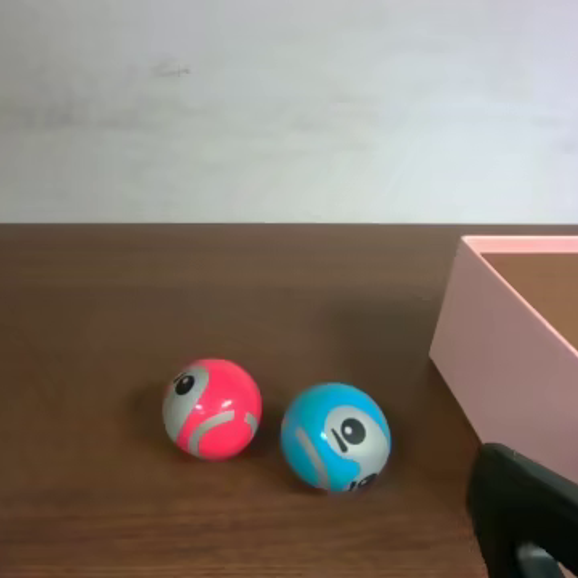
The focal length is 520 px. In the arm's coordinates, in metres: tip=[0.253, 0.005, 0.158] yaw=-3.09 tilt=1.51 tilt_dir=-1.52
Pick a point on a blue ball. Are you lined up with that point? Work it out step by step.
Blue ball: at (337, 439)
Where the gripper would land, going straight down: below the image
Offset right in the image ~ 0.060 m
Offset up in the image ~ 0.127 m
Image right, in the arm's axes = (cos(yaw), sin(yaw)) = (cos(-3.09), sin(-3.09)) = (-0.999, -0.052)
Image up, in the arm's axes = (-sin(yaw), cos(yaw)) = (0.052, -0.999)
Move = offset right * image right + offset up * image up = 0.060 * (-0.999, -0.052) + 0.127 * (0.052, -0.999) = (-0.053, -0.130) m
New position = tip + move = (0.253, 0.005) + (-0.053, -0.130) = (0.200, -0.125) m
Length of the move = sqrt((-0.053)**2 + (-0.130)**2) = 0.140 m
Lined up (within 0.02 m)? 0.140 >= 0.02, so no
